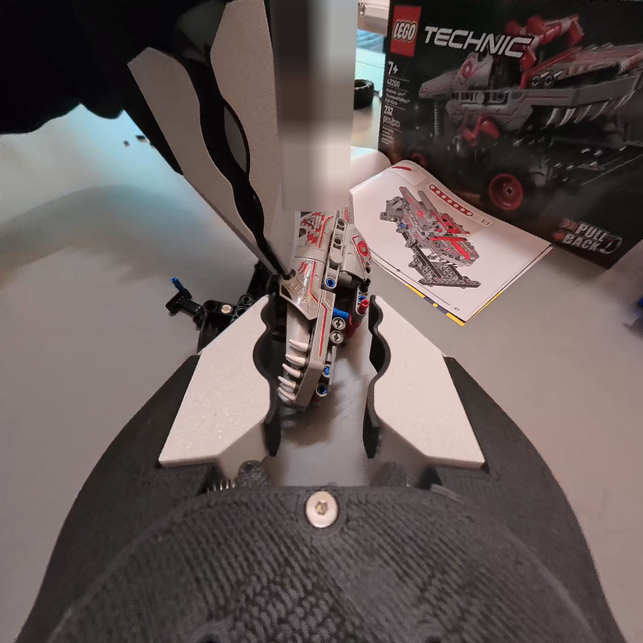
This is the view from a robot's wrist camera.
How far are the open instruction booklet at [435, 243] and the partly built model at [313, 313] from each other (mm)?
I get 171 mm.

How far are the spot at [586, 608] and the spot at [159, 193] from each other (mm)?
I get 444 mm.

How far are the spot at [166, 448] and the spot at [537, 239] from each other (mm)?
I get 312 mm.

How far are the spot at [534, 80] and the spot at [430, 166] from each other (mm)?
I get 104 mm.

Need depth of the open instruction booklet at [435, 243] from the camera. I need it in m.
0.25 m from the camera.

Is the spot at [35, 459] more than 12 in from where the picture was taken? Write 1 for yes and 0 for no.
0

